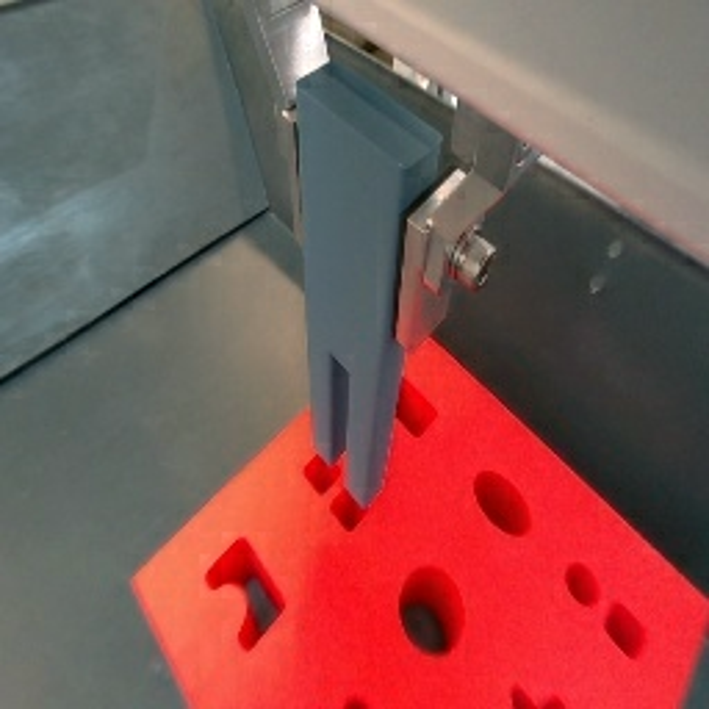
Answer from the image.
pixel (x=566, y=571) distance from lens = 0.247 metres
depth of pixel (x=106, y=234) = 0.400 metres
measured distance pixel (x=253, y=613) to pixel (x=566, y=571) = 0.187 metres
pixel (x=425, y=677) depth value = 0.217 metres
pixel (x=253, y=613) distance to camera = 0.267 metres
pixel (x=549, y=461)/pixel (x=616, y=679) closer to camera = pixel (x=616, y=679)
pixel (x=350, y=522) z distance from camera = 0.270 metres
